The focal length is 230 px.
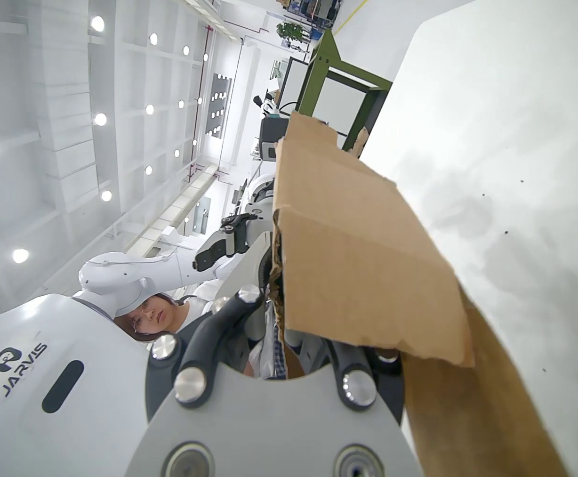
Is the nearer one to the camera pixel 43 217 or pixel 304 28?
pixel 43 217

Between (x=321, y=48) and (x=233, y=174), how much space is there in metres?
6.304

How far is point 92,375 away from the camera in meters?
0.310

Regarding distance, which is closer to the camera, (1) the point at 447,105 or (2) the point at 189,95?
(1) the point at 447,105

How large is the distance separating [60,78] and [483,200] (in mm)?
4867

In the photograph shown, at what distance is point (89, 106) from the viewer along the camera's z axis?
3.414 metres

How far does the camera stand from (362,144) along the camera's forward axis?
0.902 m

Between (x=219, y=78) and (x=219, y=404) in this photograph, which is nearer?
(x=219, y=404)

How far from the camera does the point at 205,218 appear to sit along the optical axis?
6.233m

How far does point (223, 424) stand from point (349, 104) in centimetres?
126.3

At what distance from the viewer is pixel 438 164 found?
0.319 meters

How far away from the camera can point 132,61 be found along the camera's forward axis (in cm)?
369.4

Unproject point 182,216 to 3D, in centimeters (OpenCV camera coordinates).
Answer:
(-283.1, -56.7, 583.9)

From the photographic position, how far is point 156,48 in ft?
13.454

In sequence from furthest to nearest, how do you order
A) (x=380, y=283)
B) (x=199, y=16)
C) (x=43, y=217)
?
1. (x=199, y=16)
2. (x=43, y=217)
3. (x=380, y=283)

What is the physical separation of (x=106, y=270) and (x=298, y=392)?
56.4 centimetres

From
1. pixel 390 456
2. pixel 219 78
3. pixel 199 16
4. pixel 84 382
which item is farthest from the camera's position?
pixel 219 78

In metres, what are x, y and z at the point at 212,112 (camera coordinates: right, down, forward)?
(-2.221, -3.591, 6.203)

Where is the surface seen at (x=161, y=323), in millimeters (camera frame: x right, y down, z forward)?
(-478, 320, 827)

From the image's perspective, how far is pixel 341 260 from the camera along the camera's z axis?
0.260ft

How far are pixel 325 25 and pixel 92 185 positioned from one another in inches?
204.79

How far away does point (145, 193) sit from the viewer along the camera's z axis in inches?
201.86

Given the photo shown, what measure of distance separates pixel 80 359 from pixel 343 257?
17.10 inches
